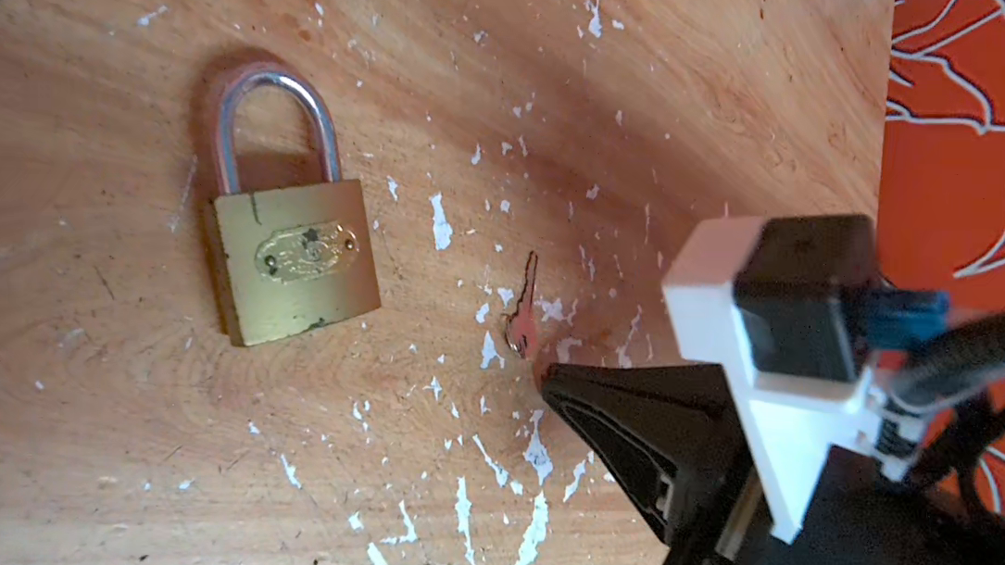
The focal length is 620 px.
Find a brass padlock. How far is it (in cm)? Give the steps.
Pixel: (292, 237)
Edges: (210, 210), (360, 186)
Apparent size = sqrt((360 - 210)**2 + (210 - 186)**2) = 152 px
True size ~ 4.6 cm
Depth = focal length * true size / apparent size = 620 * 4.6 / 152 = 18.8 cm
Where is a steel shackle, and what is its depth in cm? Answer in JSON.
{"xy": [255, 75], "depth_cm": 17.3}
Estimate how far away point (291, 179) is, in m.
0.20
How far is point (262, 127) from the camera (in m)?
0.19
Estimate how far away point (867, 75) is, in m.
0.65
